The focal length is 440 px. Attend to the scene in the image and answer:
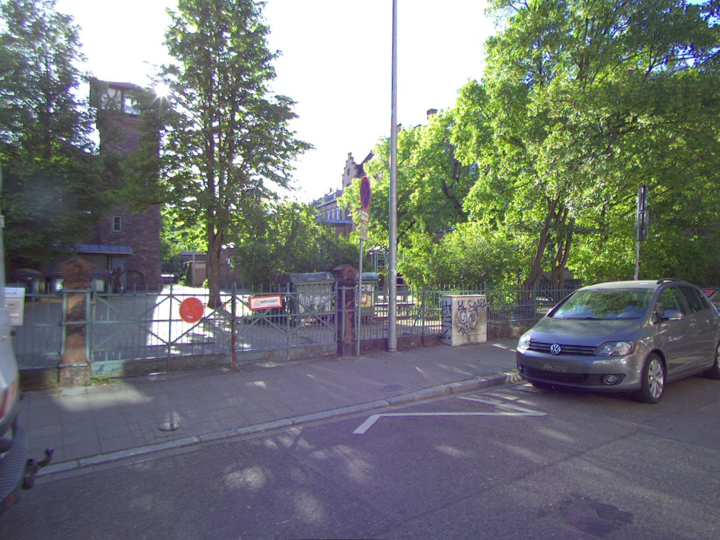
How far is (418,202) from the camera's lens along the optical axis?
38829 mm

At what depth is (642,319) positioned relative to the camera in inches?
240

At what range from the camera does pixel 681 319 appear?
6783 mm

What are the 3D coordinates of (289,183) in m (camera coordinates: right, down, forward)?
(-3.12, -3.63, 19.25)

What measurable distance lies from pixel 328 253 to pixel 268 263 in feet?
6.63

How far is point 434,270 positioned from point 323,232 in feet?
12.2

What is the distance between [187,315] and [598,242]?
13744 mm

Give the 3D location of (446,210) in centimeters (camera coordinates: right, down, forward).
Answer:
(735, -484, 3829)

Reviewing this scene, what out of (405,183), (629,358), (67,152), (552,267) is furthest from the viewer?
(405,183)

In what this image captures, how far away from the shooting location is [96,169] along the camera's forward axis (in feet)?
66.1

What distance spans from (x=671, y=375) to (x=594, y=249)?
887cm

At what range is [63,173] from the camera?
1851 cm

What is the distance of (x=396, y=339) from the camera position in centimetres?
922

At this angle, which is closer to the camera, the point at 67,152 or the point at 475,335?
the point at 475,335

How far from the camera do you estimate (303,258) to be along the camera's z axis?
14.3 m

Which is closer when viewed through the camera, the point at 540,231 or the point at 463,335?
the point at 463,335

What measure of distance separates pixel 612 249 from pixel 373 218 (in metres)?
27.1

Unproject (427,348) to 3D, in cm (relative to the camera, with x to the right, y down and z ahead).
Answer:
(134, 152, 892)

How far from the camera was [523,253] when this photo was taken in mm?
16571

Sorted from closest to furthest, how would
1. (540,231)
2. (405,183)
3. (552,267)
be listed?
(540,231), (552,267), (405,183)

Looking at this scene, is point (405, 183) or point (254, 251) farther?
point (405, 183)

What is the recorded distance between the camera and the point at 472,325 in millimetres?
10077

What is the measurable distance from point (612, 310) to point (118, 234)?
33185 mm
